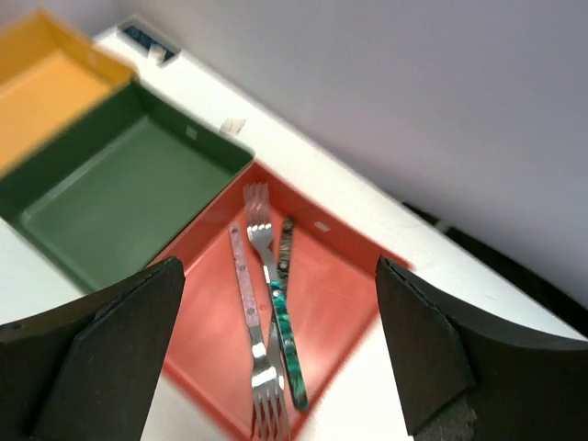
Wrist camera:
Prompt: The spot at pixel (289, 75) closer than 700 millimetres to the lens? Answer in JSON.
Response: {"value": true}

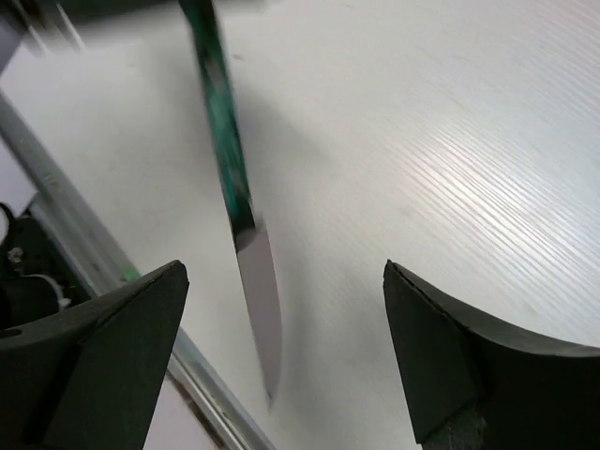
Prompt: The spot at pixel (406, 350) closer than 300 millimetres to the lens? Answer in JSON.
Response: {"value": true}

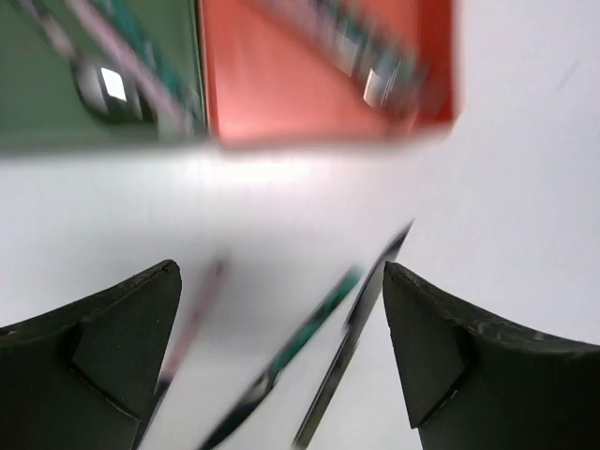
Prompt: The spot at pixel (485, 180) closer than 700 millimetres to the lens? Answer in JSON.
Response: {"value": true}

